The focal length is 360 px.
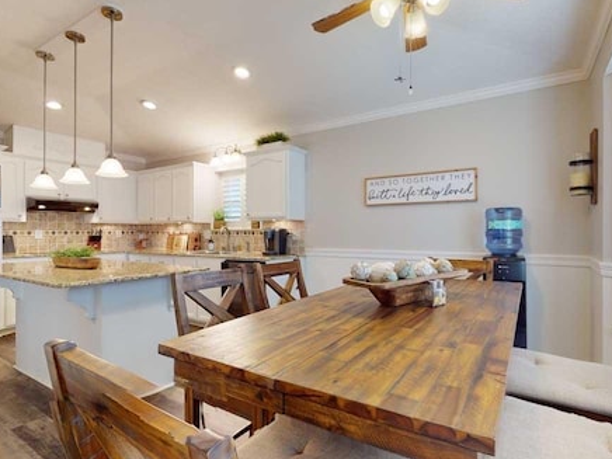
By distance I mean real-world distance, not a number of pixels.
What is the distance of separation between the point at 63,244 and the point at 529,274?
18.8 ft

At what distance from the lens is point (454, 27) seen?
8.18ft

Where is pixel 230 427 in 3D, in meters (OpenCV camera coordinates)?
(-0.44, 1.19, 2.22)

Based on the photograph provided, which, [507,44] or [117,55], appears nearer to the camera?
[507,44]

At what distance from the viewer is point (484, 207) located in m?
3.07

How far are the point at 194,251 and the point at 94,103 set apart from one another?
2.10 metres

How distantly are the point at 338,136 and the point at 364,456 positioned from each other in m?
3.44

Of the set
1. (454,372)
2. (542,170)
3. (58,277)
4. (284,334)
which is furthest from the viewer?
(542,170)

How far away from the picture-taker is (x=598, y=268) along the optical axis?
7.69 feet

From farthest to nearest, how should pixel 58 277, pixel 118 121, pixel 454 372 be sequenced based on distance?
pixel 118 121, pixel 58 277, pixel 454 372

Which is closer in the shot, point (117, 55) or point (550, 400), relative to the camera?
point (550, 400)

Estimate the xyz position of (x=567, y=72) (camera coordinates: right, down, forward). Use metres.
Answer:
(2.03, -1.21, 2.68)

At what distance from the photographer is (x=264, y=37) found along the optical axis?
9.27ft

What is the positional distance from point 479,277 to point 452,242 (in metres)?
0.91

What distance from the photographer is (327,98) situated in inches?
141

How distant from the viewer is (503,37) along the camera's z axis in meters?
2.48

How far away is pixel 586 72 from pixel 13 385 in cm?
493

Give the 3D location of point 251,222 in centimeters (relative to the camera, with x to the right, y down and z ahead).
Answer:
(-68, -9, 477)

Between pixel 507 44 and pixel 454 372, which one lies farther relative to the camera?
pixel 507 44

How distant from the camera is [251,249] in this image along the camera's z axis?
4.84 metres

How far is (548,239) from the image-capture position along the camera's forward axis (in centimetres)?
280

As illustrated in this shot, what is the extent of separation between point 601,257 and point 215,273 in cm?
247

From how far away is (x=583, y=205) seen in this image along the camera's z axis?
2664 mm
